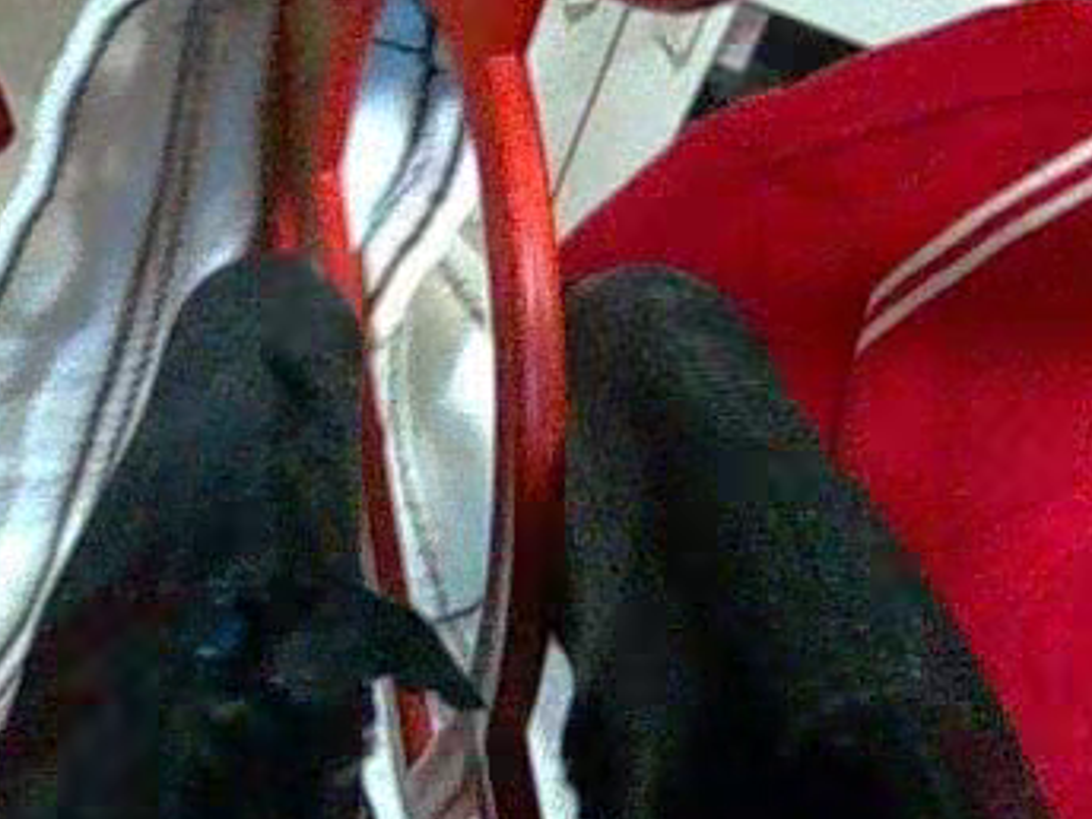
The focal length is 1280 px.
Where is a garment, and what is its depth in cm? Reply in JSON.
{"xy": [788, 738], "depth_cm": 5.9}
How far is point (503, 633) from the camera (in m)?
0.085
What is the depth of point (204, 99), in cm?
15.9
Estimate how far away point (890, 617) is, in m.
0.062
